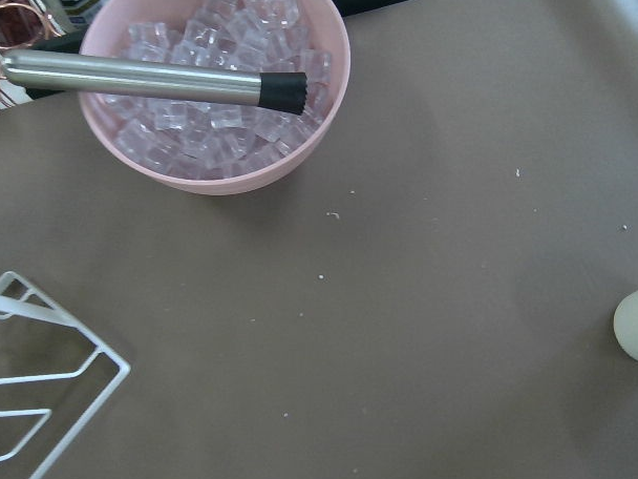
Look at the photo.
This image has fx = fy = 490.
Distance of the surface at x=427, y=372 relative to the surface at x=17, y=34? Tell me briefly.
Around 0.524 metres, point to point.
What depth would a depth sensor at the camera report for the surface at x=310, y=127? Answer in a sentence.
I'd say 0.385 metres.
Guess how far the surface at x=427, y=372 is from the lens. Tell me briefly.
Approximately 0.383 metres.
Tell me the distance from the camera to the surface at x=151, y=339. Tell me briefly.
0.389 metres, roughly.
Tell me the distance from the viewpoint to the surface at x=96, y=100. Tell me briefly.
0.352 metres, roughly.
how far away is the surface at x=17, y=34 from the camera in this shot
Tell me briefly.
About 0.503 metres.
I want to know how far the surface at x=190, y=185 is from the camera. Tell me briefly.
Somewhere near 0.336 metres.
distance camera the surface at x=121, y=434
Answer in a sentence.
The depth is 0.368 metres.
